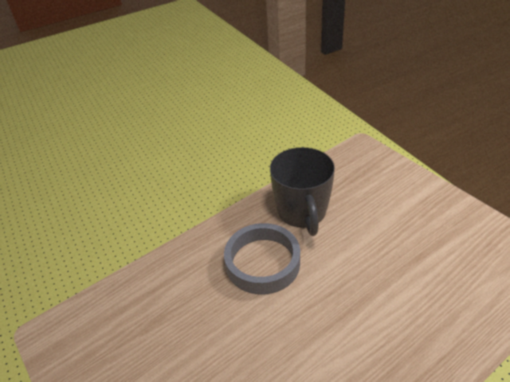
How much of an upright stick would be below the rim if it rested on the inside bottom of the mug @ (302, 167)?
roughly 7.2 cm
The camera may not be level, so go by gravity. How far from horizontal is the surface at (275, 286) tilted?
roughly 90 deg
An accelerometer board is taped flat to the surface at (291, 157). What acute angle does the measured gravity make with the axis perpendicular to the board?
roughly 87 deg
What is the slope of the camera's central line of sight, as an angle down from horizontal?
roughly 43 deg
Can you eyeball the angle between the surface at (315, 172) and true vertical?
roughly 6 deg
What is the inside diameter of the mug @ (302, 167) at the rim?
roughly 8.0 cm
